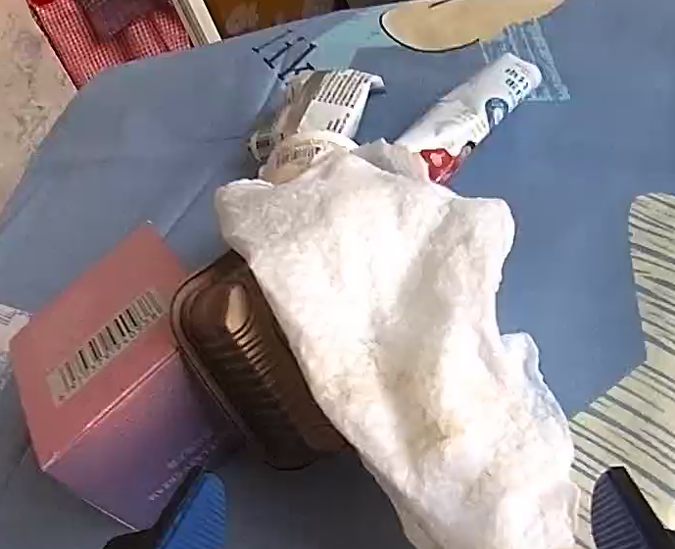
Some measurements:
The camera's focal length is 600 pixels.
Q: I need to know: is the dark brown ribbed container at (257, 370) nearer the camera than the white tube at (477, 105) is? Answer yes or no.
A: Yes.
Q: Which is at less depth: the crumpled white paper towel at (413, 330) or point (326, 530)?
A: Pretty sure it's the crumpled white paper towel at (413, 330).
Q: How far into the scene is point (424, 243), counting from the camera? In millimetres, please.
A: 166 mm.
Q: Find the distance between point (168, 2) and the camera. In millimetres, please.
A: It's about 1020 mm away.
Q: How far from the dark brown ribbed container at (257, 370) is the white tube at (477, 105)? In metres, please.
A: It comes to 0.169 m.
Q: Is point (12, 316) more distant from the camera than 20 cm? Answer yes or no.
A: Yes.
